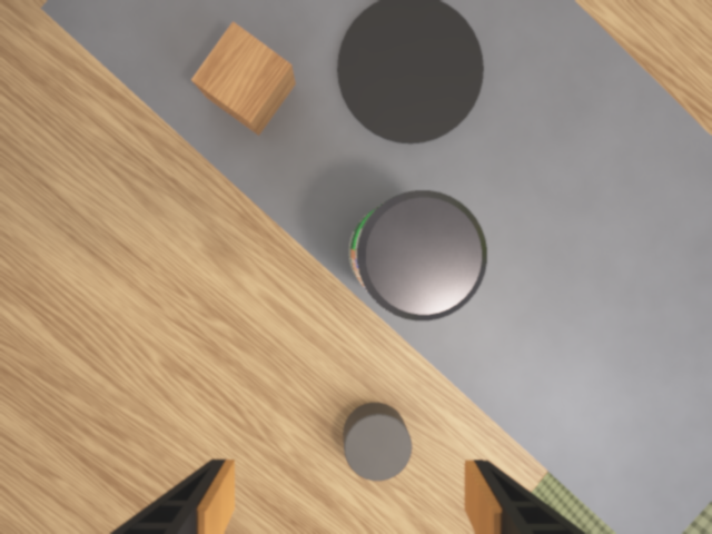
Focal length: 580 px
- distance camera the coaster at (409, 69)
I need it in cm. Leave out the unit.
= 39.8
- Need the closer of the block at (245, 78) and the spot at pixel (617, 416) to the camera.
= block at (245, 78)
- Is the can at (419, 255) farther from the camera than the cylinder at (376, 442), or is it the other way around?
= cylinder
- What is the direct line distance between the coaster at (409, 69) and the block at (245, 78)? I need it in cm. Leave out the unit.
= 11.6
